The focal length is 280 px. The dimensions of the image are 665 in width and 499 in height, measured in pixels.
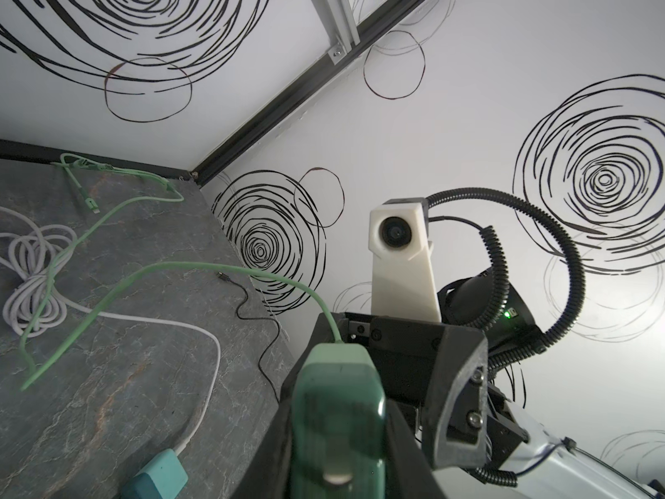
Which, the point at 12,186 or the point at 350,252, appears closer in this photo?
the point at 12,186

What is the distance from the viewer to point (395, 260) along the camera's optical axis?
0.608 feet

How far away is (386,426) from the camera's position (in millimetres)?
78

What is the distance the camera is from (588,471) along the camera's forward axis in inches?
9.62

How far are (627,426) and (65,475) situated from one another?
0.859 metres

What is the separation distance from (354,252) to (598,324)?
0.482 meters

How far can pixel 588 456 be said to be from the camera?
25.8 centimetres

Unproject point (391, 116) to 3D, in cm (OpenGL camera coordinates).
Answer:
(12.0, 25.1, -56.3)

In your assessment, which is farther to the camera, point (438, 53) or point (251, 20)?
point (438, 53)

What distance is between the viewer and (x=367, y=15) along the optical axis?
0.524 m

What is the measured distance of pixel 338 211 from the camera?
61.2 cm

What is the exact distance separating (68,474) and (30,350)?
0.112m

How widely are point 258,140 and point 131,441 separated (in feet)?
1.784

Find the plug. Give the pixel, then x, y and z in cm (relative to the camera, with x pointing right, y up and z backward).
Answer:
[338,411], at (0.2, -4.2, -7.6)

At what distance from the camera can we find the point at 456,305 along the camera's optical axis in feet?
0.775

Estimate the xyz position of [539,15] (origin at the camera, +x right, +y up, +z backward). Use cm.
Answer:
(36.2, 38.2, -48.3)

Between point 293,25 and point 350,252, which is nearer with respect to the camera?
point 293,25

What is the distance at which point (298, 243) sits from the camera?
2.115ft
